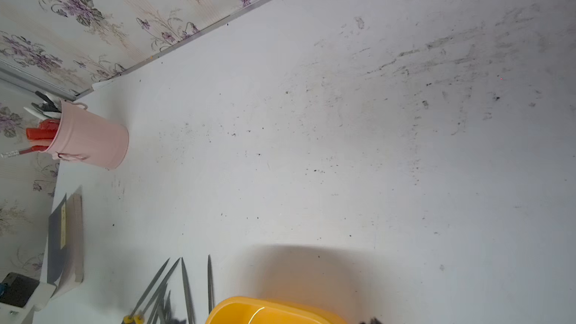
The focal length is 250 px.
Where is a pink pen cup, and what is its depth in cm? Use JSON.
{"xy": [91, 140], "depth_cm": 45.1}
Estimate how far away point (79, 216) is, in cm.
54.1
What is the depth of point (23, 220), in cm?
62.3
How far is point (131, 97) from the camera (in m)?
0.534
